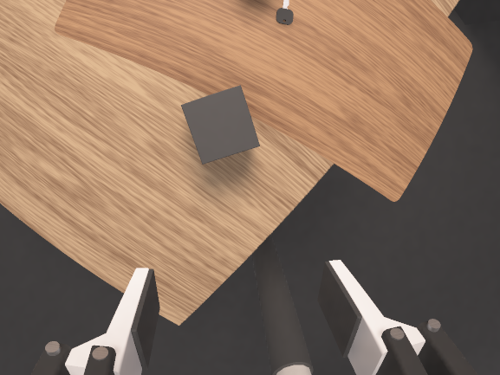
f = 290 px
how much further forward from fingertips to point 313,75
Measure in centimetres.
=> roughly 28.7 cm
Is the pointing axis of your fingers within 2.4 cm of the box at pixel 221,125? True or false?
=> false
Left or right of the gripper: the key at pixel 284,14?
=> right
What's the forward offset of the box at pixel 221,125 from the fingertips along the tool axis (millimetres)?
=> roughly 222 mm
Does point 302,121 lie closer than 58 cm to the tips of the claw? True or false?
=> true
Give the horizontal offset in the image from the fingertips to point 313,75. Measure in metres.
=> right: 0.123 m
